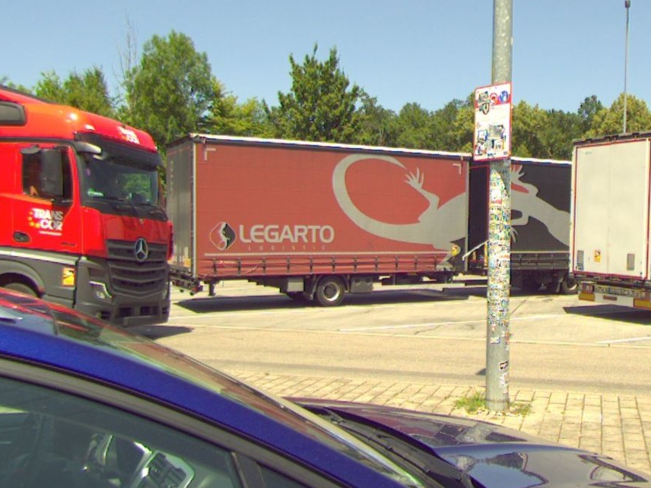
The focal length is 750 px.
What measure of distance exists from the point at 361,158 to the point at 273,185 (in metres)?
2.52

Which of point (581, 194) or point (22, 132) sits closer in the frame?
point (22, 132)

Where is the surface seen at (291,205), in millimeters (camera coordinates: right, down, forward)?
(-797, -914, 18708)

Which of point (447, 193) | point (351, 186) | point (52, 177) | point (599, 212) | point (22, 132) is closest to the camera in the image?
point (22, 132)

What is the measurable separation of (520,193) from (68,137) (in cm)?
1349

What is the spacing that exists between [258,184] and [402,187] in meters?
4.02

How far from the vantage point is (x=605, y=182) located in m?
16.3

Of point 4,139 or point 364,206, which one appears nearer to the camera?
point 4,139

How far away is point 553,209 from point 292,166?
339 inches

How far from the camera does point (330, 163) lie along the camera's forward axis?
62.7 feet

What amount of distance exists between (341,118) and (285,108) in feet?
11.5

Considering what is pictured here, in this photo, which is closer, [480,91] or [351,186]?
[480,91]

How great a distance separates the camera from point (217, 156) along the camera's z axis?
17.9 meters

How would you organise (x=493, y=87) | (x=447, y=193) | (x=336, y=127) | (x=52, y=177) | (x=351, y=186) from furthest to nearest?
(x=336, y=127) → (x=447, y=193) → (x=351, y=186) → (x=52, y=177) → (x=493, y=87)

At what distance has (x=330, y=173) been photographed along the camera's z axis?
19.2 metres

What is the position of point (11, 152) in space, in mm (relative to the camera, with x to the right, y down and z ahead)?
(-4623, -1293, 11679)

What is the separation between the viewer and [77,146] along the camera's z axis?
12.5 m

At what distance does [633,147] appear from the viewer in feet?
51.0

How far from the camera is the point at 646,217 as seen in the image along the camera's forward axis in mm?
15276

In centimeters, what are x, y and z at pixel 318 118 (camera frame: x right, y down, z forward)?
(-32, -708, 4479)

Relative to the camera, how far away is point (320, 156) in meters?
19.0

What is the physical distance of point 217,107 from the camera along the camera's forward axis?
43.2 meters

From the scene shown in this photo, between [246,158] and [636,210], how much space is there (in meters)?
9.02
